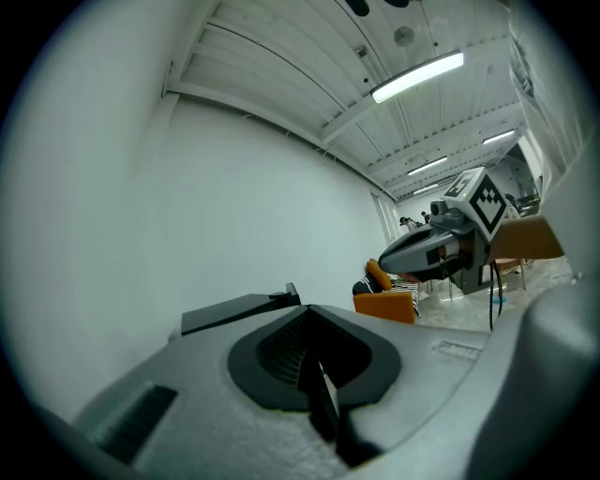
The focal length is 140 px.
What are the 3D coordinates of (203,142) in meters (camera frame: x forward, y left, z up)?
(0.970, 0.879, 0.864)

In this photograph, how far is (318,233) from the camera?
1.595 meters

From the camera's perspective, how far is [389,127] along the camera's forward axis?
7.029 ft

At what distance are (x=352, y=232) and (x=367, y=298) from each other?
1.066 metres

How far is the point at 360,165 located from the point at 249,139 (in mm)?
2911

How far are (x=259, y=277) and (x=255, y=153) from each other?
1.270 meters

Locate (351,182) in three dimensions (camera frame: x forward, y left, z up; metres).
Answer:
(2.965, -1.097, 1.261)

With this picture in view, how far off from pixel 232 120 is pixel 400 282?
3180 mm

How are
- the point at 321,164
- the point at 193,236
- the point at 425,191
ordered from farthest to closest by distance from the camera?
the point at 425,191 → the point at 321,164 → the point at 193,236

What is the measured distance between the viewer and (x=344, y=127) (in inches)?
71.98

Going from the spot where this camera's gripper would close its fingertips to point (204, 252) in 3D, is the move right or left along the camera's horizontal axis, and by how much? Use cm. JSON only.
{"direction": "left", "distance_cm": 62.4}

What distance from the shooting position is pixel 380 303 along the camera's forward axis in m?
1.416

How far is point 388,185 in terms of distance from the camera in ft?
15.944

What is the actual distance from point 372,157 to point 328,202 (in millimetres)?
2420

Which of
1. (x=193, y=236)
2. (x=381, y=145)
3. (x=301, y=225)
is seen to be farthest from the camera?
(x=381, y=145)

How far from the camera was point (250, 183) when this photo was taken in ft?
3.930

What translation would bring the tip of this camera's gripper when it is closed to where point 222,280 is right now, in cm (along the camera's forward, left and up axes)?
(70.4, 51.5, -21.8)

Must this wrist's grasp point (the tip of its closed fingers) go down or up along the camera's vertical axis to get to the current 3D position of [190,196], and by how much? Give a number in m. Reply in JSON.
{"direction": "up", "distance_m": 0.345}

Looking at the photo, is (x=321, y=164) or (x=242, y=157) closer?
(x=242, y=157)

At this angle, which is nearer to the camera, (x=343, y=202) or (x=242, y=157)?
(x=242, y=157)

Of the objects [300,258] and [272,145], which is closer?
[300,258]

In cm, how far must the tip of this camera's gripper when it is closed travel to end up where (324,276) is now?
140.3

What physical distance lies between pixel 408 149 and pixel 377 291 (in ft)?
11.489

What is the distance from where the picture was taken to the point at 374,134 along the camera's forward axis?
232.7cm

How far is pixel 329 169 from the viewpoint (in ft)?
7.983

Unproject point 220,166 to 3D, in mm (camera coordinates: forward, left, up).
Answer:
(1035, 694, 615)

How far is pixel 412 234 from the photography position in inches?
7.66
